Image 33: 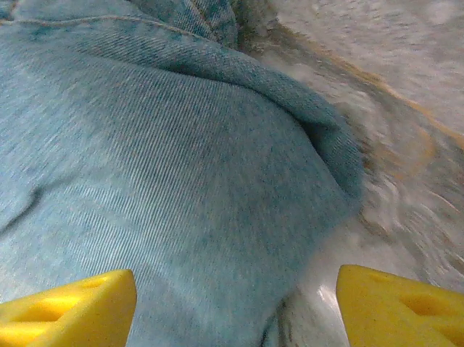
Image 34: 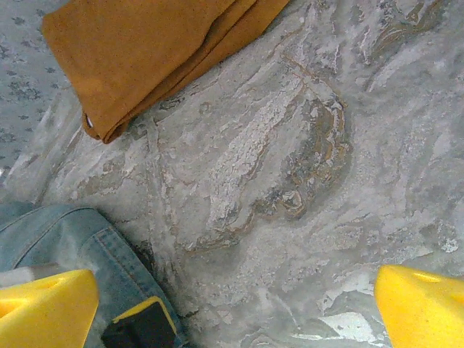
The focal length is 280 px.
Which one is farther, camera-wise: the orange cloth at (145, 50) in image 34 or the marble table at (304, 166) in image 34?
The orange cloth.
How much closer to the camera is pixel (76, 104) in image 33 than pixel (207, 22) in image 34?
177 millimetres.
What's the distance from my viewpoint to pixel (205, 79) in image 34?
Around 301 millimetres.
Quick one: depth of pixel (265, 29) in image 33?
Around 181 millimetres.
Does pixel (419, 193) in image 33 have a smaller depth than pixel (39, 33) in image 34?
Yes.
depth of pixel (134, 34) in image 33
Around 106 millimetres.
